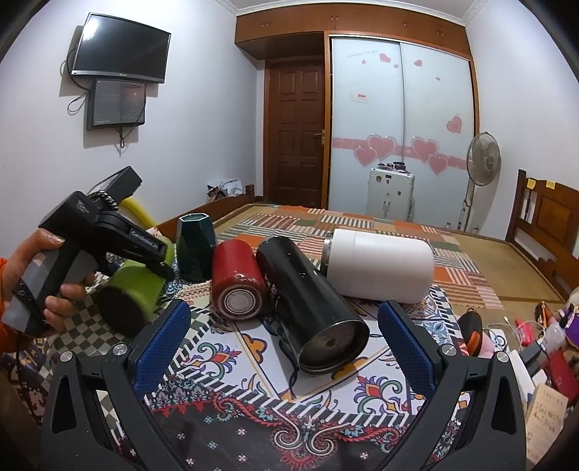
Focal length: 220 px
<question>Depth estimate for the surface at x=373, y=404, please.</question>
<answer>5.2 in</answer>
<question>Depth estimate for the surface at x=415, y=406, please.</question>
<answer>4.7 in</answer>
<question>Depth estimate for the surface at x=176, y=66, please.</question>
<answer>46.1 in</answer>
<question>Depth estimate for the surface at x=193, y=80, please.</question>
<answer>54.9 in</answer>
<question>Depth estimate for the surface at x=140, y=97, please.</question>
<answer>36.9 in</answer>
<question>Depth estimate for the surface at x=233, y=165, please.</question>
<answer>91.4 in</answer>
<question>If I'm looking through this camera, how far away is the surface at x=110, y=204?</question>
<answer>6.0 in</answer>
